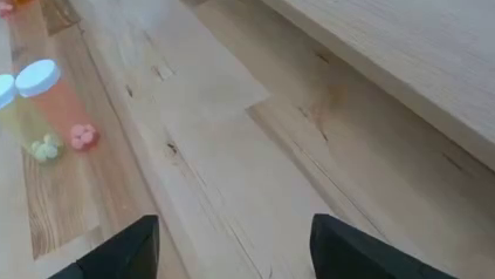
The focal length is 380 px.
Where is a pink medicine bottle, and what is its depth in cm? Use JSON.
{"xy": [42, 87], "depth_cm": 22.3}
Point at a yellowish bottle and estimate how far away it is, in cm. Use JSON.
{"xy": [8, 107], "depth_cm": 23.4}
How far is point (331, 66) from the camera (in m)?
0.25
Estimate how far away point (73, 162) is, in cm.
26.6
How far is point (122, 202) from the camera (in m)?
0.23
